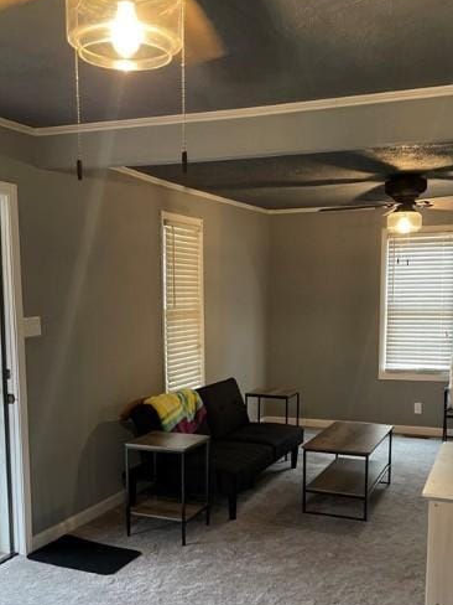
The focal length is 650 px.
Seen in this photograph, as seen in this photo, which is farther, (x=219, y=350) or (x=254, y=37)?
(x=219, y=350)

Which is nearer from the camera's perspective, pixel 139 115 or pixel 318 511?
pixel 139 115

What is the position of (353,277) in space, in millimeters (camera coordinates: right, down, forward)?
(1412, -271, 7382)

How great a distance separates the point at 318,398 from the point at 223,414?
7.62 feet

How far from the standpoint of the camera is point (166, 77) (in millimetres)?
3009

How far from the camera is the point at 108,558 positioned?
3731 mm

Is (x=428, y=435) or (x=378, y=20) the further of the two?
(x=428, y=435)

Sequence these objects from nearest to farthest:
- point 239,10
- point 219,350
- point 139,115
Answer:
point 239,10 < point 139,115 < point 219,350

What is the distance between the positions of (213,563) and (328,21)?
2.86 metres

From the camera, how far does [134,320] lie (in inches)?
196

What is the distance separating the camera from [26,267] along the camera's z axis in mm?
3909

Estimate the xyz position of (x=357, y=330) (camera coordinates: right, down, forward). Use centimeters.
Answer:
(146, 32, 735)

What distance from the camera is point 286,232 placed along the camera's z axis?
7623 millimetres

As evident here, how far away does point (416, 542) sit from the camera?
408cm

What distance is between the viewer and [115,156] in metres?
3.86

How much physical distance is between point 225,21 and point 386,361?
5440 mm

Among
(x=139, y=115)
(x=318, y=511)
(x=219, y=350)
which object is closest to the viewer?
(x=139, y=115)

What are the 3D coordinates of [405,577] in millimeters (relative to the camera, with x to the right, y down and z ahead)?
(1004, 1536, 3557)

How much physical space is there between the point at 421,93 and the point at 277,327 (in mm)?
4668

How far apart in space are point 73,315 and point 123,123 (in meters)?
1.29

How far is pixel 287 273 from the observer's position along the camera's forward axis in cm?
766

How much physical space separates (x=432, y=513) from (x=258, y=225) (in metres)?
5.25

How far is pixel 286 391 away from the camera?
6712 millimetres
